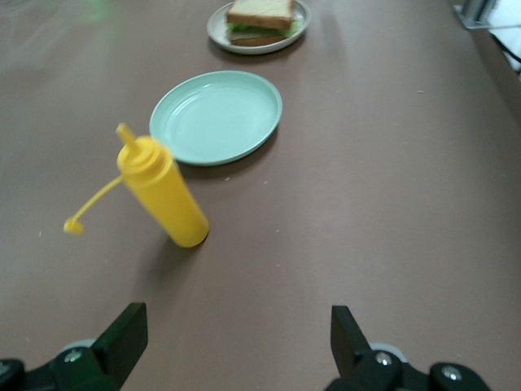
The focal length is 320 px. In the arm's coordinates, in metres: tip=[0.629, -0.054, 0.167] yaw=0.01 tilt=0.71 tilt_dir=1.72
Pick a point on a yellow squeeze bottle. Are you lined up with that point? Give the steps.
Yellow squeeze bottle: at (151, 173)
Going straight down, the gripper lands at: (272, 353)
Offset right in the picture ≈ -0.084 m
Offset up in the picture ≈ 0.121 m
Picture right, in the arm's axes = (cos(yaw), sin(yaw)) = (cos(0.01), sin(0.01)) = (1.000, 0.010)
Picture up, in the arm's axes = (-sin(yaw), cos(yaw)) = (-0.010, 1.000)
Move = offset right × picture right + offset up × picture up = -0.084 × (1.000, 0.010) + 0.121 × (-0.010, 1.000) = (-0.085, 0.120) m
Target = tip + move = (0.629, -0.054) + (-0.085, 0.120) = (0.544, 0.066) m
Length of the move = √((-0.085)² + 0.120²) = 0.147 m
Lined up (within 0.02 m)? 0.147 ≥ 0.02, so no
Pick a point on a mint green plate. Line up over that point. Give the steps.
Mint green plate: at (217, 116)
Going straight down, the gripper lands at: (272, 353)
Offset right in the picture ≈ -0.075 m
Offset up in the picture ≈ 0.337 m
Picture right, in the arm's axes = (cos(yaw), sin(yaw)) = (cos(0.01), sin(0.01)) = (1.000, 0.010)
Picture up, in the arm's axes = (-sin(yaw), cos(yaw)) = (-0.010, 1.000)
Move = offset right × picture right + offset up × picture up = -0.075 × (1.000, 0.010) + 0.337 × (-0.010, 1.000) = (-0.078, 0.336) m
Target = tip + move = (0.629, -0.054) + (-0.078, 0.336) = (0.551, 0.282) m
Length of the move = √((-0.078)² + 0.336²) = 0.345 m
Lined up before moving (within 0.02 m)? 0.345 ≥ 0.02, so no
